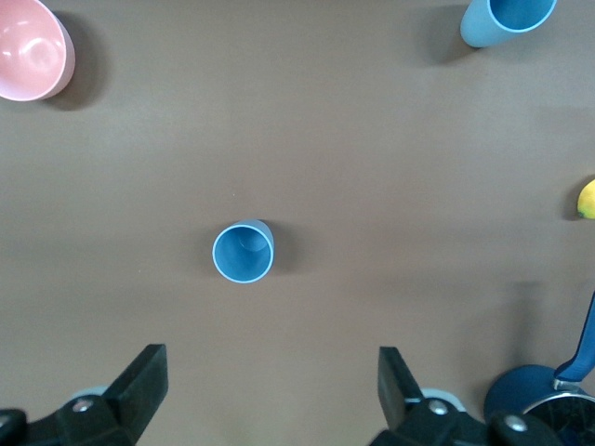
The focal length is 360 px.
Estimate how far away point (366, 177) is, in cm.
54.9
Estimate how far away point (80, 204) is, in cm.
56.4
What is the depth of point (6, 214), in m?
0.57
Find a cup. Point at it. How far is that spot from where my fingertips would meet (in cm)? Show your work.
Where the fingertips would meet: pixel (276, 355), depth: about 16.4 cm
Cup: pixel (493, 22), depth: about 42.2 cm
Ahead = object depth - fingertip depth = 42.2 - 16.4 = 25.8 cm
Right of the fingertips: about 24.0 cm
Down from the fingertips: about -29.9 cm
Straight-line distance = sqrt(ahead^2 + right^2 + down^2) = sqrt(25.8^2 + 24.0^2 + (-29.9)^2) = 46.2 cm
